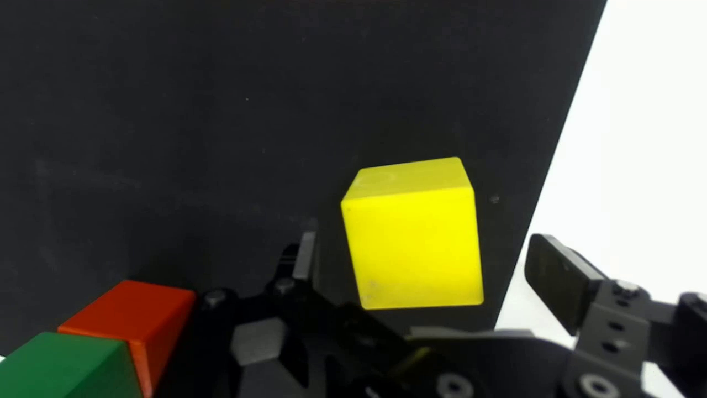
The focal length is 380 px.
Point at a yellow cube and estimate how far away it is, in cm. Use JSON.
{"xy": [415, 244], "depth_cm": 14.5}
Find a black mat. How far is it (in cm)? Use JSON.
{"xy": [193, 110], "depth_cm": 19.7}
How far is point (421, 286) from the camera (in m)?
0.151
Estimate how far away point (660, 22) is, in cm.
15.0
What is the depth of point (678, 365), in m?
0.104
